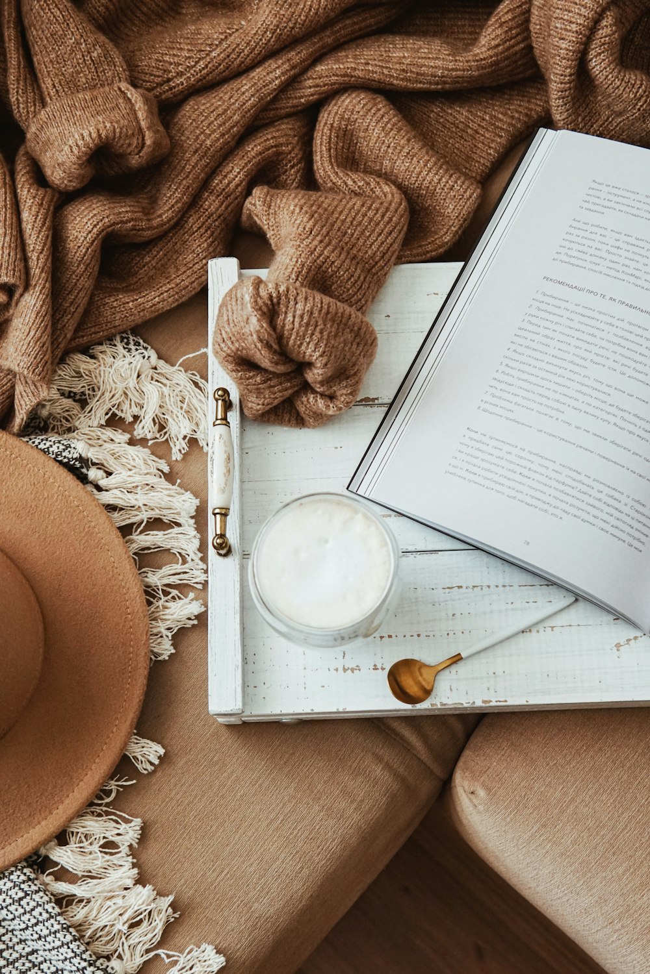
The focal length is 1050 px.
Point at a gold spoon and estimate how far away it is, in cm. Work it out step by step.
Position in the image: (425, 675)
Edge pixels: (392, 691), (575, 599)
Size in the image = sqrt((575 - 392)^2 + (691 - 599)^2) = 205 px
Real size: about 12.6 cm
Distance from the camera = focal length * real size / size in the image = 1050 * 12.6 / 205 = 64.5 cm
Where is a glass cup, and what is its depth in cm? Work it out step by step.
Position in the image: (324, 571)
Edge pixels: (305, 645), (344, 495)
Size in the image = sqrt((344 - 305)^2 + (645 - 495)^2) = 155 px
Real size: about 9.0 cm
Distance from the camera = focal length * real size / size in the image = 1050 * 9.0 / 155 = 61.0 cm
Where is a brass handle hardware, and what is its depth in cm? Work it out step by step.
Position in the image: (221, 471)
Edge pixels: (221, 386), (223, 557)
Size in the image = sqrt((223 - 221)^2 + (557 - 386)^2) = 171 px
Real size: about 10.6 cm
Distance from the camera = focal length * real size / size in the image = 1050 * 10.6 / 171 = 65.1 cm
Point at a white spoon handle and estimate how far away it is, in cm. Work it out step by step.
Position in the image: (517, 626)
Edge pixels: (462, 656), (575, 597)
Size in the image = sqrt((575 - 462)^2 + (656 - 597)^2) = 127 px
Real size: about 7.9 cm
Distance from the camera = focal length * real size / size in the image = 1050 * 7.9 / 127 = 65.3 cm
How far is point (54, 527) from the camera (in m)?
0.713
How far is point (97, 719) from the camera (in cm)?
68.2
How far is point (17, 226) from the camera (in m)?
0.755
